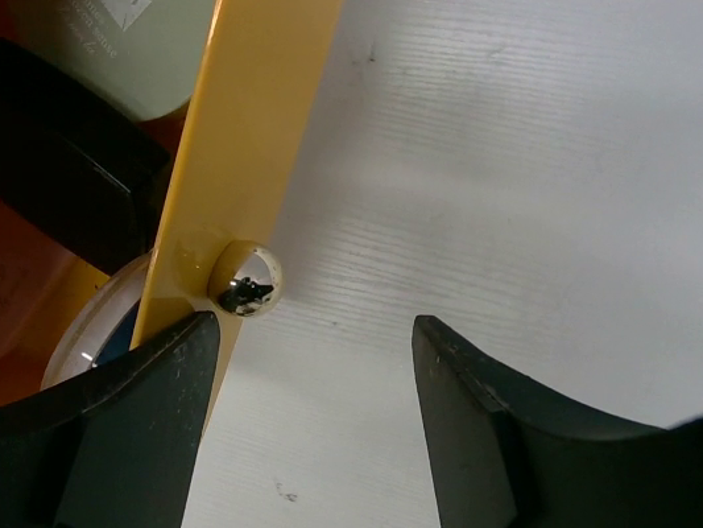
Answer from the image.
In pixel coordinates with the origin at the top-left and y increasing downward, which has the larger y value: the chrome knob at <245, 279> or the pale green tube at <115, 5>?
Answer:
the chrome knob
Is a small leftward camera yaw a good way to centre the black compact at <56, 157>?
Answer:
yes
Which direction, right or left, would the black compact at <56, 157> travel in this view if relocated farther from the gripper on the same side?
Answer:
left
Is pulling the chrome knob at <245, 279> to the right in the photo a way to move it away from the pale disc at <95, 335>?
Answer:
yes
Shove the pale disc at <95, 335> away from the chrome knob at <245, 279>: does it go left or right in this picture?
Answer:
left
